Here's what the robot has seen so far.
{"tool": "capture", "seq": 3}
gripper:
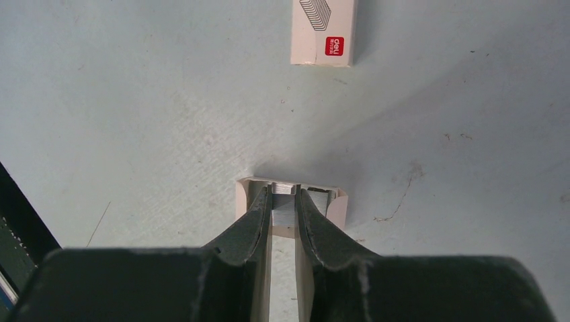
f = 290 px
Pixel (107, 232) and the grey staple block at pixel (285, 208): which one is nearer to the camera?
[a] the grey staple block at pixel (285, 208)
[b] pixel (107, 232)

[a] the grey staple block at pixel (285, 208)

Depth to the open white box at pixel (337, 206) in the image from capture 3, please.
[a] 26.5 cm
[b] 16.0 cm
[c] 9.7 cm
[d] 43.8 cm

[b] 16.0 cm

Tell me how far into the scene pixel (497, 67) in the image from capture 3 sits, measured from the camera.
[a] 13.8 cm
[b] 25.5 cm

[a] 13.8 cm

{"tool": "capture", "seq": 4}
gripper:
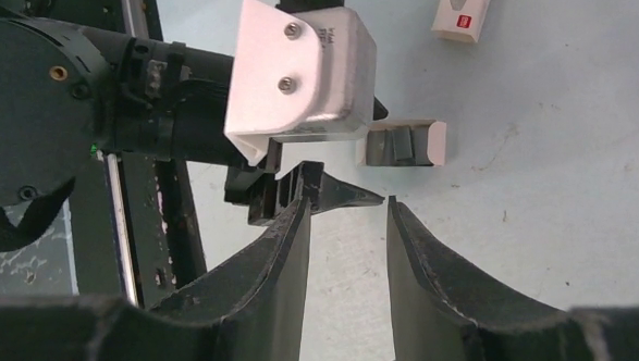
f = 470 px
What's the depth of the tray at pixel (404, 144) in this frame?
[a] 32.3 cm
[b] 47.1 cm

[a] 32.3 cm

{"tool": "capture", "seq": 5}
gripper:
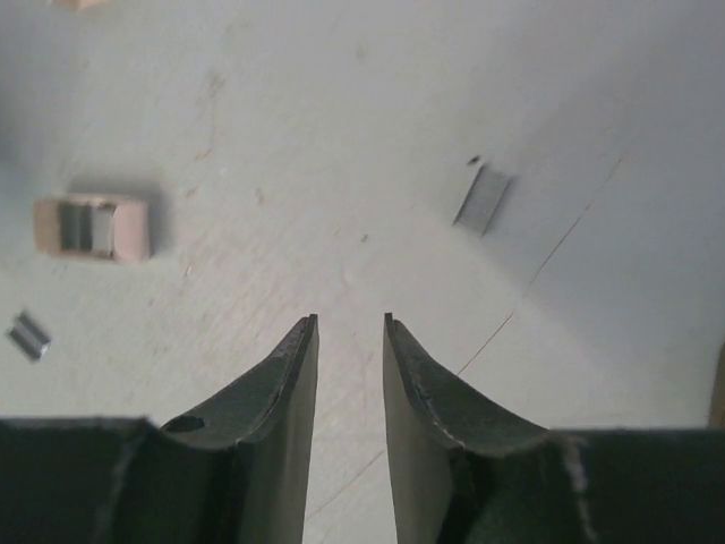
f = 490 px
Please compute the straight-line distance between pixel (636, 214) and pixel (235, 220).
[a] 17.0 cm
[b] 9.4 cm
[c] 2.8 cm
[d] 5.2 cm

[a] 17.0 cm

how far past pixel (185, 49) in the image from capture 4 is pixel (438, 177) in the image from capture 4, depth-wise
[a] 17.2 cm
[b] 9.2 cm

[b] 9.2 cm

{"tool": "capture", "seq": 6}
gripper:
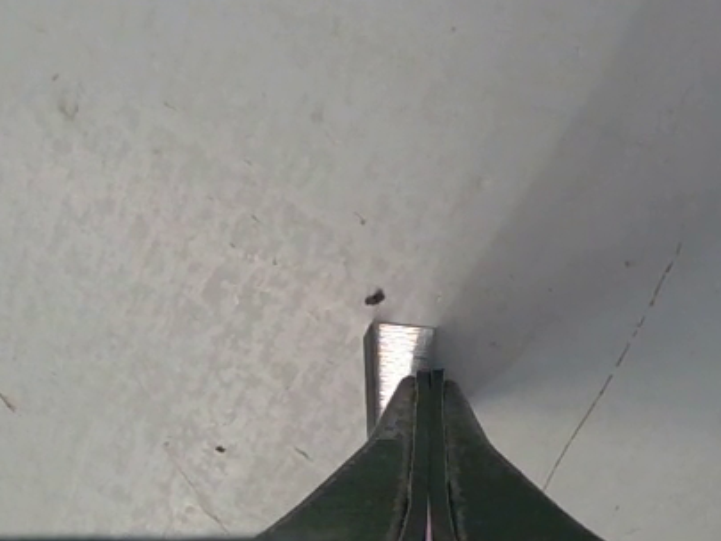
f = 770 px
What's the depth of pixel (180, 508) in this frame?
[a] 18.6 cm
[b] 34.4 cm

[a] 18.6 cm

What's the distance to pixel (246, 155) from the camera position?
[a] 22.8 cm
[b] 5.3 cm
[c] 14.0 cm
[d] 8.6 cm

[c] 14.0 cm

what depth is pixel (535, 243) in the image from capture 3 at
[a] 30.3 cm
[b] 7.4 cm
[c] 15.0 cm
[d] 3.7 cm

[c] 15.0 cm

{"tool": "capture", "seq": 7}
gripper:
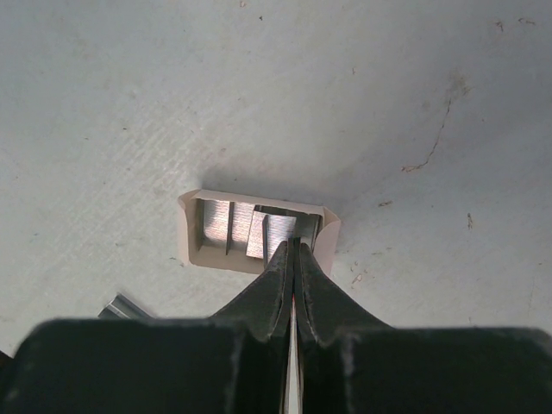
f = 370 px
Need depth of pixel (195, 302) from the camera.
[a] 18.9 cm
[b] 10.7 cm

[a] 18.9 cm

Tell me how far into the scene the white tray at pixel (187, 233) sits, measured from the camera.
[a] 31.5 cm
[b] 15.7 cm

[b] 15.7 cm

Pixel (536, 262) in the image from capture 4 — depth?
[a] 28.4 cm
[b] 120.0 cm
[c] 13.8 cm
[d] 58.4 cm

[a] 28.4 cm

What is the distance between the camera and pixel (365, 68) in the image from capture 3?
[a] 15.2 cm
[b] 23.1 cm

[a] 15.2 cm

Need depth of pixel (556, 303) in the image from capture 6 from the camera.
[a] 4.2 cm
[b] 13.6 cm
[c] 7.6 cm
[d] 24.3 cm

[b] 13.6 cm

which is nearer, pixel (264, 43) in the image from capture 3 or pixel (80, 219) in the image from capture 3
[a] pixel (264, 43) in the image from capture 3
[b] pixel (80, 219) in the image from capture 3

[a] pixel (264, 43) in the image from capture 3

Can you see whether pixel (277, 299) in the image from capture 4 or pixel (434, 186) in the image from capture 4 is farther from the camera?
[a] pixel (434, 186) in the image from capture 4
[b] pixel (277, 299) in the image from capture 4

[a] pixel (434, 186) in the image from capture 4

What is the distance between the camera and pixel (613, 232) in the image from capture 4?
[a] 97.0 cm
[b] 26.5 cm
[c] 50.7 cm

[b] 26.5 cm

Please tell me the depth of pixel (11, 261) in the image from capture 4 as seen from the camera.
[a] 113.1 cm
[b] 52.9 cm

[b] 52.9 cm

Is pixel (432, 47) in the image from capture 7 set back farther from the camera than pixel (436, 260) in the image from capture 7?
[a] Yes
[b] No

[b] No

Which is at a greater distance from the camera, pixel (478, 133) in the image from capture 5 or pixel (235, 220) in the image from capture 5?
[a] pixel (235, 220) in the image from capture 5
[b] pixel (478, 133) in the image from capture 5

[a] pixel (235, 220) in the image from capture 5

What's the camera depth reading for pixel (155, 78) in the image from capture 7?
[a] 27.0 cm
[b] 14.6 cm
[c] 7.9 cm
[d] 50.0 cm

[b] 14.6 cm

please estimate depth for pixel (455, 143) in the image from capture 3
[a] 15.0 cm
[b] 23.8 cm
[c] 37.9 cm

[a] 15.0 cm

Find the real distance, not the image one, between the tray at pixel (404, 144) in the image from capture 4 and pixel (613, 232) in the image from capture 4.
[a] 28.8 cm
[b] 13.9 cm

[b] 13.9 cm

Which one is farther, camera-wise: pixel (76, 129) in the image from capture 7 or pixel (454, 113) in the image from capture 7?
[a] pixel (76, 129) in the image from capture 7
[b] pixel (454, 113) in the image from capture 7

[a] pixel (76, 129) in the image from capture 7

